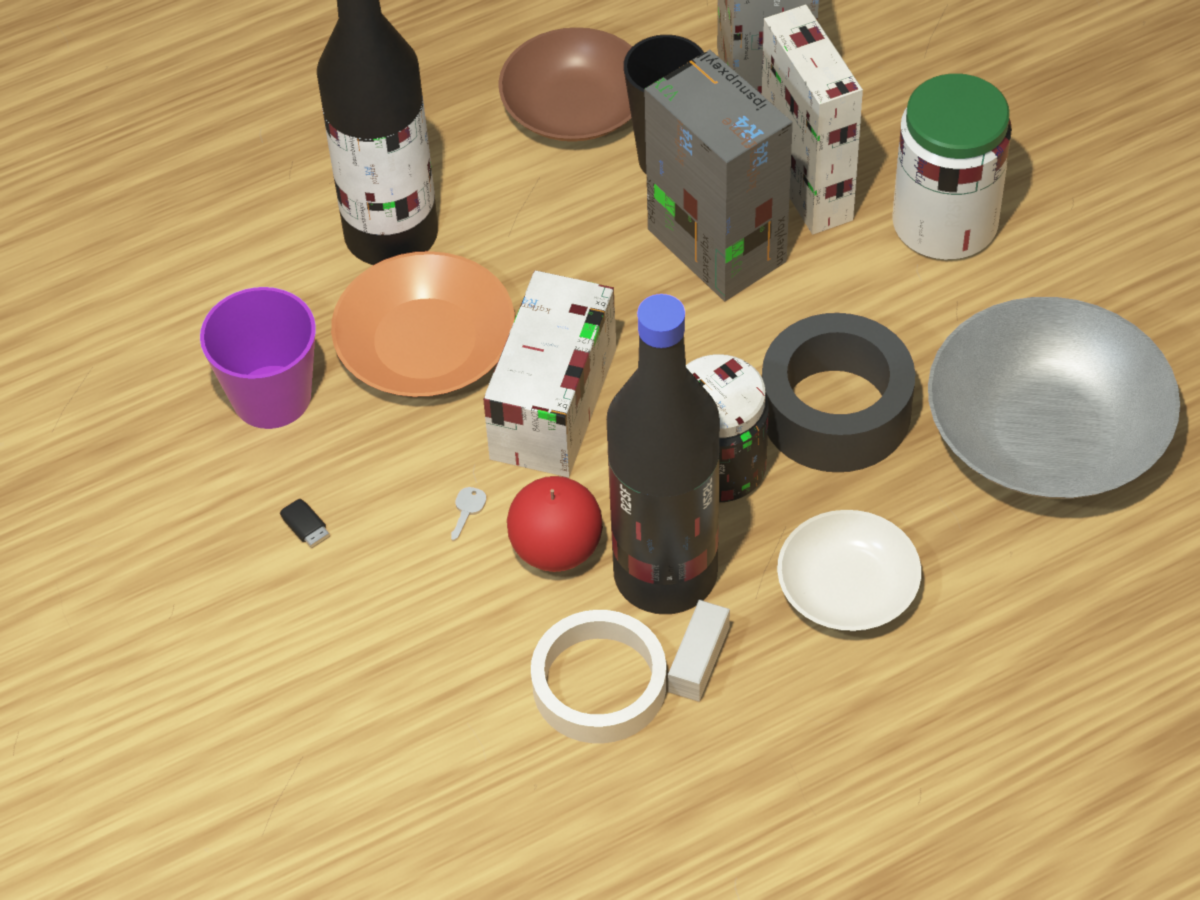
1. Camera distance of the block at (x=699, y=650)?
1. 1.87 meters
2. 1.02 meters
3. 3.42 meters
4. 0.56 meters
1
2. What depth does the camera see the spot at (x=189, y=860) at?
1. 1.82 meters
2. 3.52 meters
1
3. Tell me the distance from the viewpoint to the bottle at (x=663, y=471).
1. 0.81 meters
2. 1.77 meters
2
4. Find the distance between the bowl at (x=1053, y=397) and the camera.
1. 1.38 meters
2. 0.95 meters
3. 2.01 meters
3
